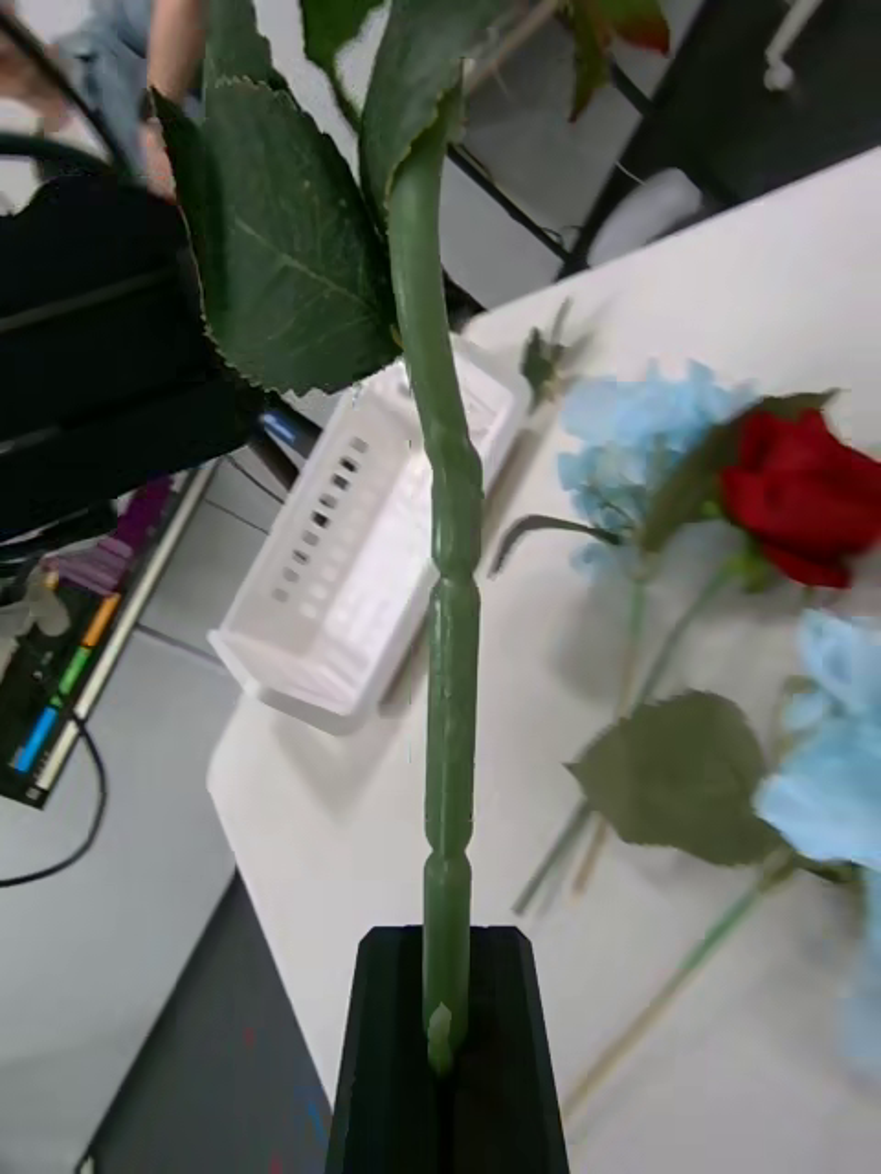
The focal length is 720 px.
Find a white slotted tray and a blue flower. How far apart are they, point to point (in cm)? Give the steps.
White slotted tray: pixel (340, 584), depth: about 86.6 cm
Blue flower: pixel (628, 443), depth: about 37.3 cm
Gap across the image: about 22.2 cm
Depth gap = 86.6 - 37.3 = 49.3 cm
Distance = sqrt(gap across the image^2 + depth gap^2) = sqrt(22.2^2 + 49.3^2) = 54.1 cm
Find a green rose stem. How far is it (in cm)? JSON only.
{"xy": [780, 866], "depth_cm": 30.2}
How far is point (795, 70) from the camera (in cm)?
201.0
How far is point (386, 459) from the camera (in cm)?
86.8
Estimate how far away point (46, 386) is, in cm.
16.6
